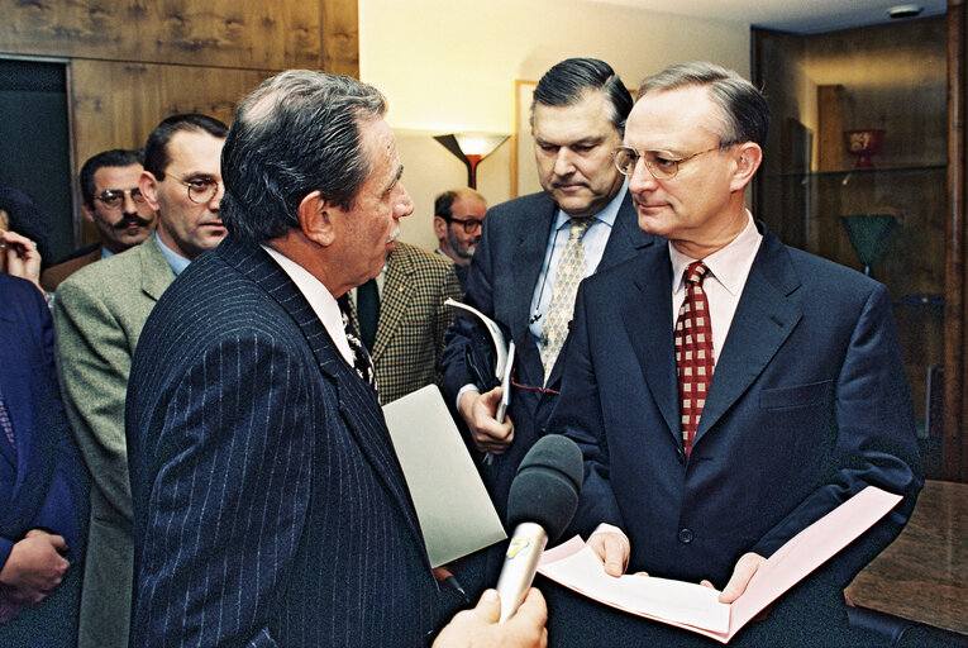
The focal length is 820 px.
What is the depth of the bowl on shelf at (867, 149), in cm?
529.3
